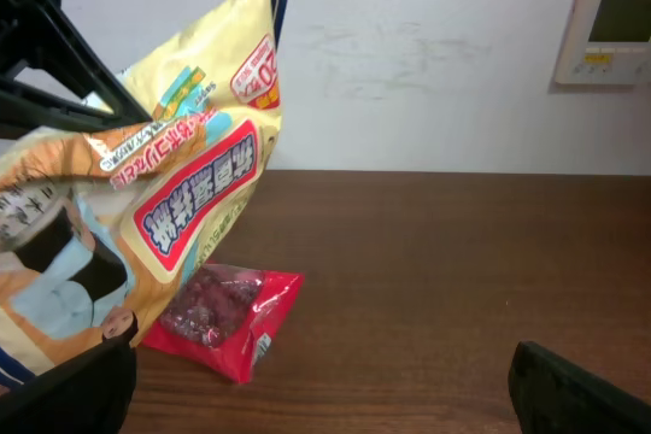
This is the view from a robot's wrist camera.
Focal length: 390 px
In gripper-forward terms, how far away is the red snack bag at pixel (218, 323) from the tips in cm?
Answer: 15
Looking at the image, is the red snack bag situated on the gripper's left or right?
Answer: left
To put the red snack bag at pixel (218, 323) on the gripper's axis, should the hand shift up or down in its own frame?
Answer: down
